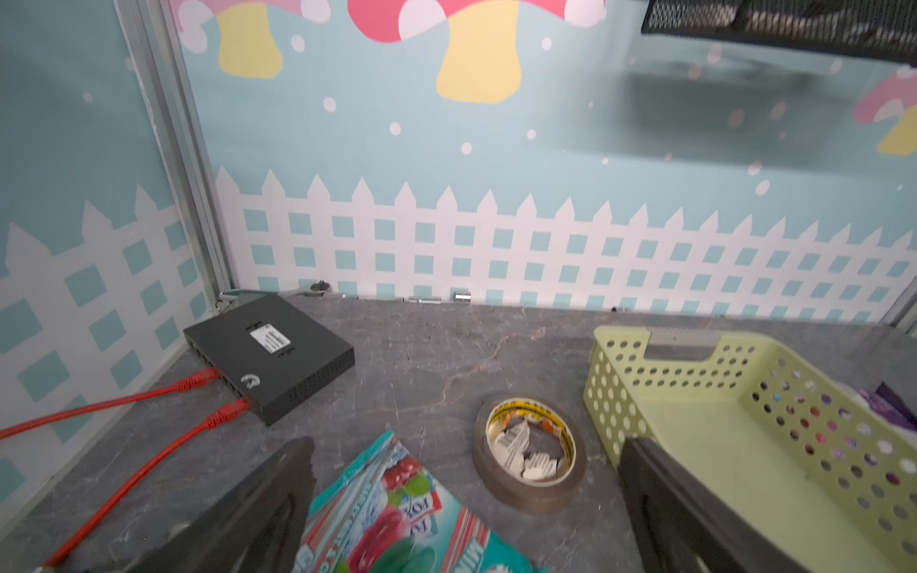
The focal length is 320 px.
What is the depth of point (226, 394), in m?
0.315
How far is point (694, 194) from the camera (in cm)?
49.2
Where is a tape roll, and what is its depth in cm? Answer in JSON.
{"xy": [546, 496], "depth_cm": 24.9}
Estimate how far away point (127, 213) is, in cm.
34.5
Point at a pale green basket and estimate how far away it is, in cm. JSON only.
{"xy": [794, 454], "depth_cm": 31.4}
